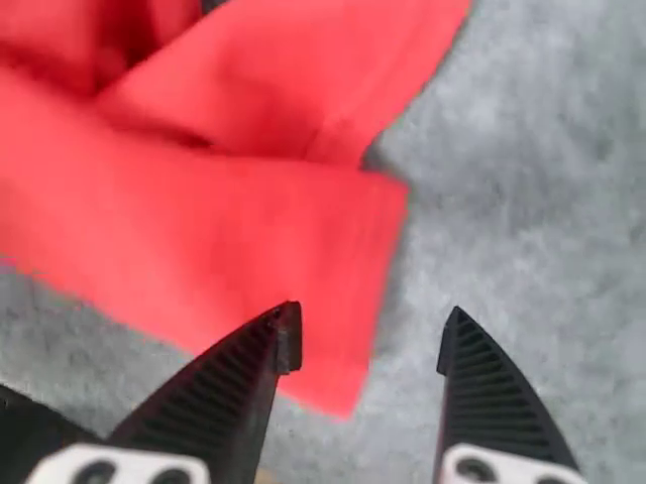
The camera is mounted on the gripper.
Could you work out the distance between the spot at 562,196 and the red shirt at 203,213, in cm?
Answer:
13
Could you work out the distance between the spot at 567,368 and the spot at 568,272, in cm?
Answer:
5
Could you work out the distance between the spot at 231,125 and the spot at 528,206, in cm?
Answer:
11
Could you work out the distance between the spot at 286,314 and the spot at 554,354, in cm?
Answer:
13
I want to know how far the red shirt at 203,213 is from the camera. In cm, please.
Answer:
17
